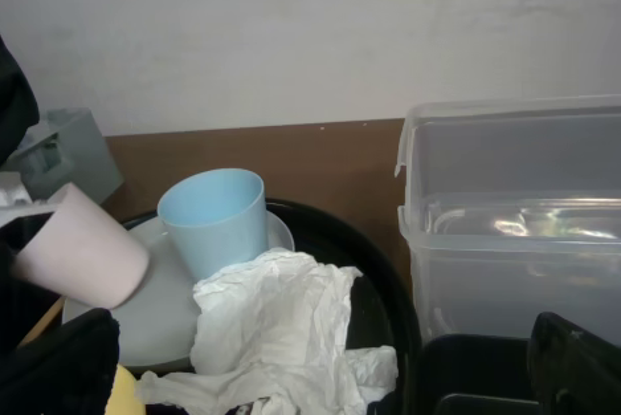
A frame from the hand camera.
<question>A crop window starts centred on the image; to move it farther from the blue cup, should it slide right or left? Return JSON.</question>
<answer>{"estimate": "right"}</answer>
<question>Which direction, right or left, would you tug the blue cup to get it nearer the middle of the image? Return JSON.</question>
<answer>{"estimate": "right"}</answer>
